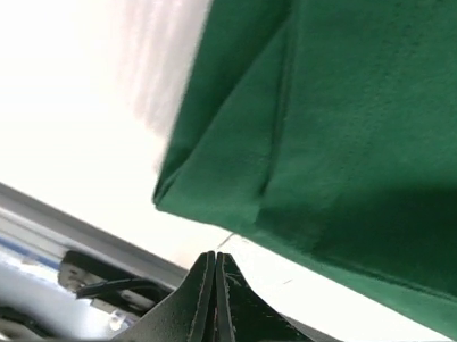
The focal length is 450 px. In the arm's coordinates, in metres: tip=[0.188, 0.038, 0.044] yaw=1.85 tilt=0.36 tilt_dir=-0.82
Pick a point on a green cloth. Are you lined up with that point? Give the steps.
Green cloth: at (380, 121)
Spot straight below the gripper: (232, 215)
Error right in the picture ≈ 0.035 m
Error up in the picture ≈ 0.057 m
Picture right, in the arm's axes = (cos(yaw), sin(yaw)) = (cos(1.85), sin(1.85)) = (-0.276, 0.961)
Picture up, in the arm's axes = (-sin(yaw), cos(yaw)) = (-0.961, -0.276)
Move = error right × picture right + error up × picture up = 0.035 × (-0.276, 0.961) + 0.057 × (-0.961, -0.276) = (-0.064, 0.018) m
Goal = tip + move = (0.188, 0.038) + (-0.064, 0.018) = (0.124, 0.056) m
Length of the move = √((-0.064)² + 0.018²) = 0.066 m
Lined up (within 0.02 m)? 0.066 ≥ 0.02, so no
